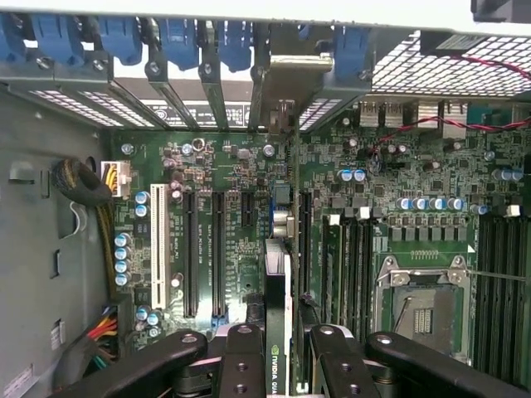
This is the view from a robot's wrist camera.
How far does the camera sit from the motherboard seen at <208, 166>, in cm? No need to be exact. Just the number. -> 23
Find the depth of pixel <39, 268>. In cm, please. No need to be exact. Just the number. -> 16
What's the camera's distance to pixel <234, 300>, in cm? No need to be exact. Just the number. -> 24
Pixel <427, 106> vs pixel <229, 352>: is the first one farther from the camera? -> yep
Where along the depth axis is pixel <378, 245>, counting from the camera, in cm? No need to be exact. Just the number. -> 25
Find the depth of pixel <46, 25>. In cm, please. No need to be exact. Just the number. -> 11
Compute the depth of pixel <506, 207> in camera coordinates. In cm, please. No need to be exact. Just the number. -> 24
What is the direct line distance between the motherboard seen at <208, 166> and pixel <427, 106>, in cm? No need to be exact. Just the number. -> 15
